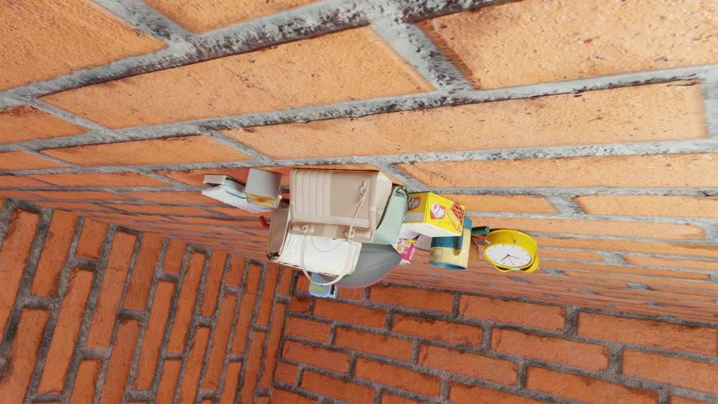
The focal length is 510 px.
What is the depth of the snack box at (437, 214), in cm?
98.1
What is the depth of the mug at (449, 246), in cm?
108.9
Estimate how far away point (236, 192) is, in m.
1.144
